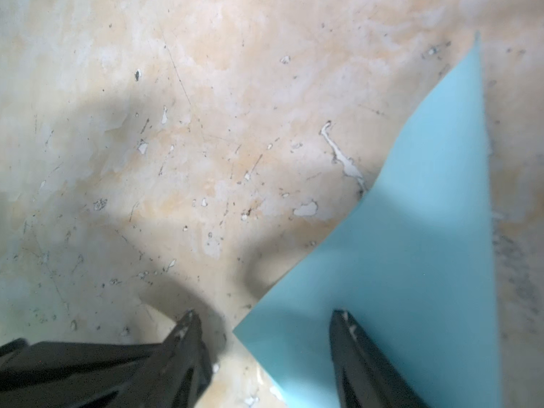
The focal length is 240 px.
Prompt: Would you say the paper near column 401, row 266 is less than 90 millimetres from the gripper's fingertips?
[a] Yes
[b] No
Response: a

